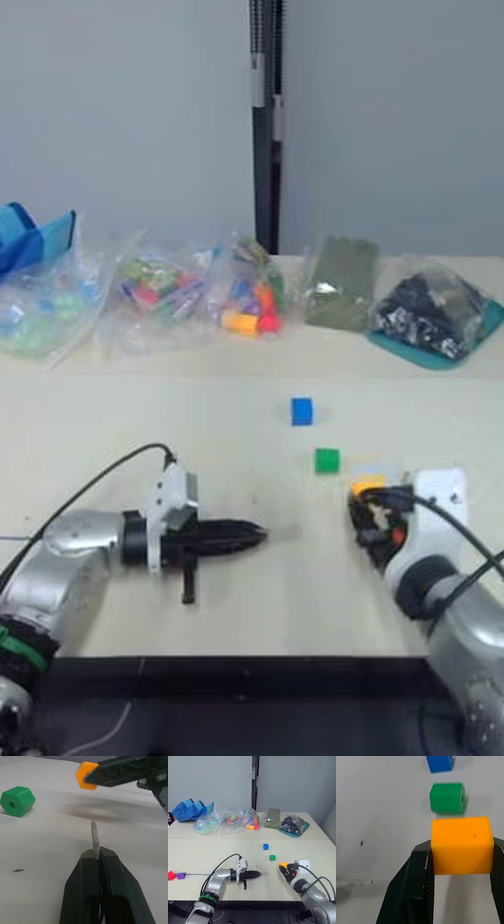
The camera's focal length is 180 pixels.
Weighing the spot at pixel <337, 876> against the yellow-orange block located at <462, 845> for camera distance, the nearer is the yellow-orange block located at <462, 845>.
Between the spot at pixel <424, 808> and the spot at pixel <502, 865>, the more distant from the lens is the spot at pixel <424, 808>.
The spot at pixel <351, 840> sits 214 millimeters from the camera.
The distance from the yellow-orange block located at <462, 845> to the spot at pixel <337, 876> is 149 millimeters.
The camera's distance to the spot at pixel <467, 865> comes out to 85 millimeters.
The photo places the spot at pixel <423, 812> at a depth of 201 millimeters.
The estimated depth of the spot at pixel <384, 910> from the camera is 61 millimeters.
